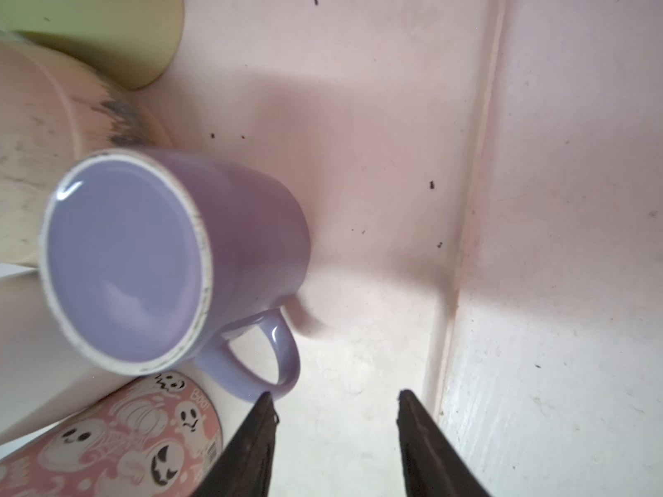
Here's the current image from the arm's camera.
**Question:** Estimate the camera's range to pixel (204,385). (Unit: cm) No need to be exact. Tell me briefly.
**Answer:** Approximately 20cm.

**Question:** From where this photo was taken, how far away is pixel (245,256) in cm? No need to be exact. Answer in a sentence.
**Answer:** It's about 11cm away.

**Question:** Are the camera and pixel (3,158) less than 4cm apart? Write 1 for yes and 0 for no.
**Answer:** 0

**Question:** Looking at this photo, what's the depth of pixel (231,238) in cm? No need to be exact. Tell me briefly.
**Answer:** 10cm from the camera.

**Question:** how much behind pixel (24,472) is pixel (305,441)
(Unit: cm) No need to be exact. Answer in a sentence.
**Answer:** Pixel (305,441) is 7cm farther back.

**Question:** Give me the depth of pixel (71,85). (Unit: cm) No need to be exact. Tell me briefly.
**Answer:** 12cm or so.

